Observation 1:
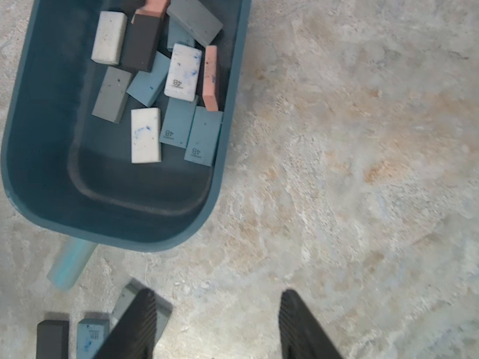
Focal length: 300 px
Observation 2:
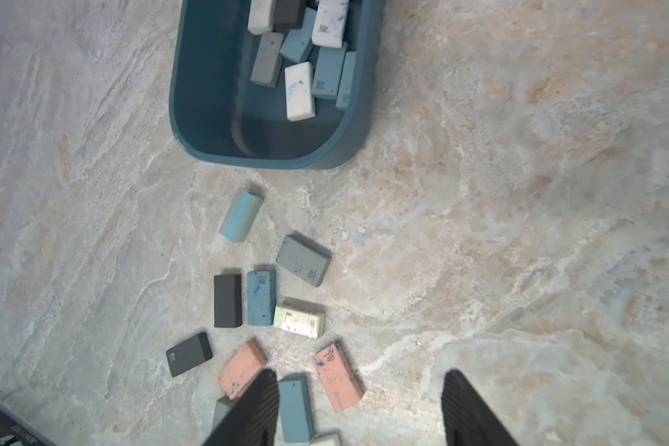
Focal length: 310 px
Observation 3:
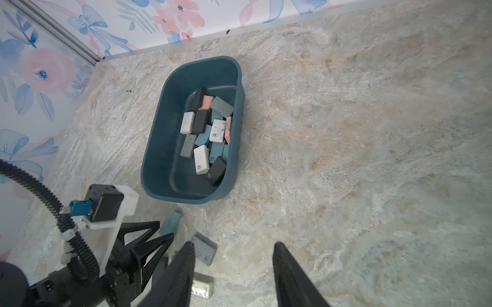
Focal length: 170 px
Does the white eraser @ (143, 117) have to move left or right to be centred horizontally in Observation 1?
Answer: right
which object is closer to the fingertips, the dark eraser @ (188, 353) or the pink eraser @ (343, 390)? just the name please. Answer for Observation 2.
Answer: pink eraser
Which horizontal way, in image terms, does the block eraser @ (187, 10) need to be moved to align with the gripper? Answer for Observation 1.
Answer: right
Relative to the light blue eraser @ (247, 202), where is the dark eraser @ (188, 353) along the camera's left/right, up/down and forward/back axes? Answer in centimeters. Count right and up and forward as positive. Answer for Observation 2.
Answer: [-6.0, -13.4, 1.2]
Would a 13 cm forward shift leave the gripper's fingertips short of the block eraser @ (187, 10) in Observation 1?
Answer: yes
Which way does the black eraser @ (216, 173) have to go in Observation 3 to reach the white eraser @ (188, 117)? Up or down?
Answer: up
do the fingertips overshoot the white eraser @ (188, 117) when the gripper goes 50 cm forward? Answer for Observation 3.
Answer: yes
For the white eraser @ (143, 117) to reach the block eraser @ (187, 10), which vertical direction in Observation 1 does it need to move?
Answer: up
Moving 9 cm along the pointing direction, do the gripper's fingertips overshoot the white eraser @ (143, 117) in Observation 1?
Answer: no
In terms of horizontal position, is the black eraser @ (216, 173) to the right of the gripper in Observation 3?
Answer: no
